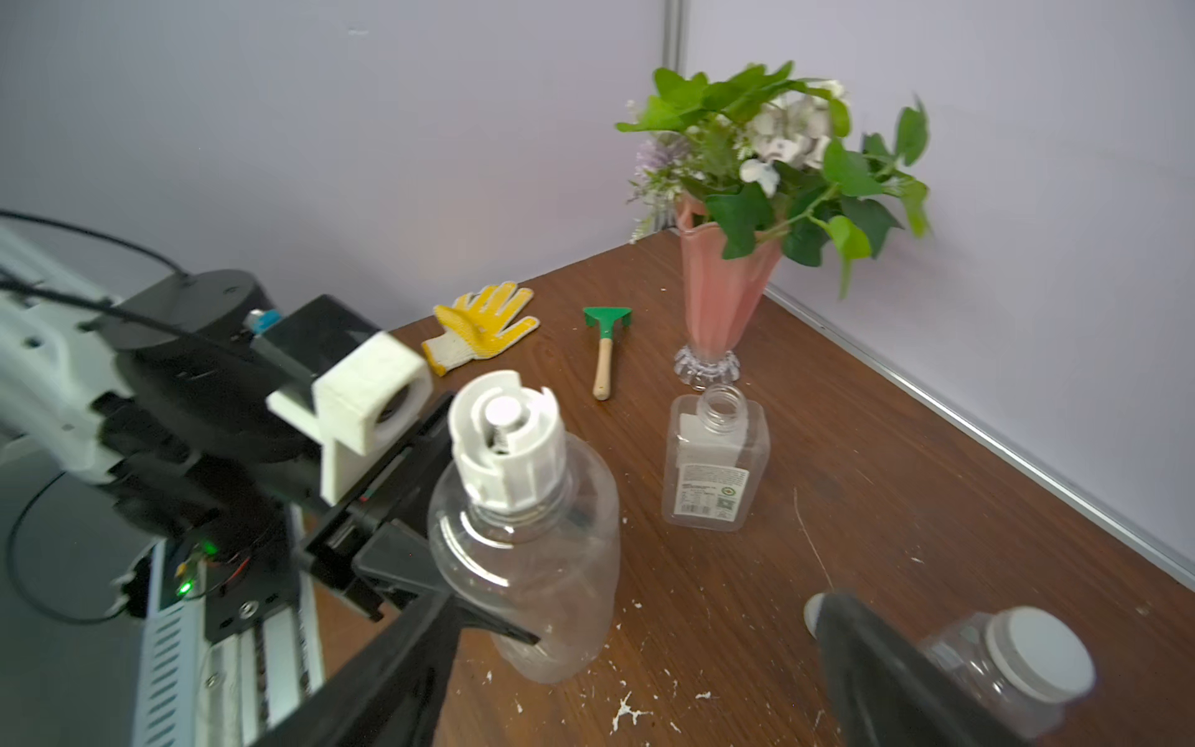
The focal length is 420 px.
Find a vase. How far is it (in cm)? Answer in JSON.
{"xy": [724, 284], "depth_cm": 45.6}
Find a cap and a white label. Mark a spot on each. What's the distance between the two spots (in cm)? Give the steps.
Cap: at (1039, 655), depth: about 22.8 cm
White label: at (711, 486), depth: about 38.7 cm
Difference across the image: about 15.1 cm
Depth difference = 38.7 - 22.8 = 15.9 cm
Straight-line distance = sqrt(difference across the image^2 + depth difference^2) = sqrt(15.1^2 + 15.9^2) = 21.9 cm
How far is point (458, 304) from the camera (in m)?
0.69
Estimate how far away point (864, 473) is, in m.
0.49
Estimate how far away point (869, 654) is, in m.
0.07
